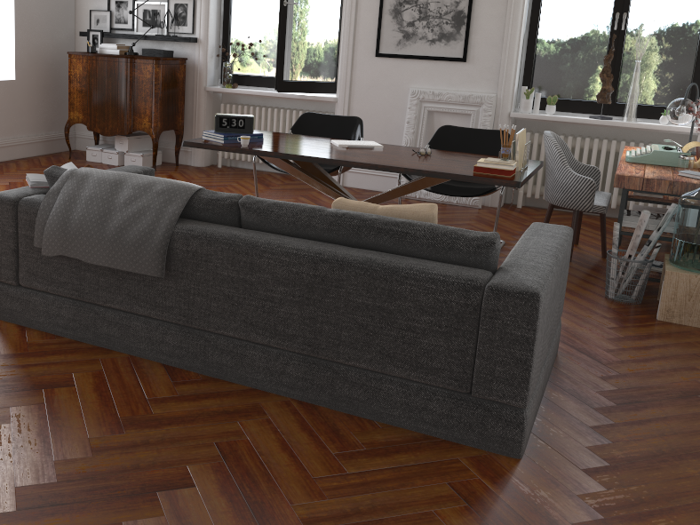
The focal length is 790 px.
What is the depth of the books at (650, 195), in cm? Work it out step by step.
Opposite edges: (633, 193), (663, 196)
Actual size: about 24.3 cm
Size in pixels = sqrt((663 - 633)^2 + (196 - 193)^2) = 30 px
Depth = focal length * actual size / size in pixels = 790 * 24.3 / 30 = 639.9 cm
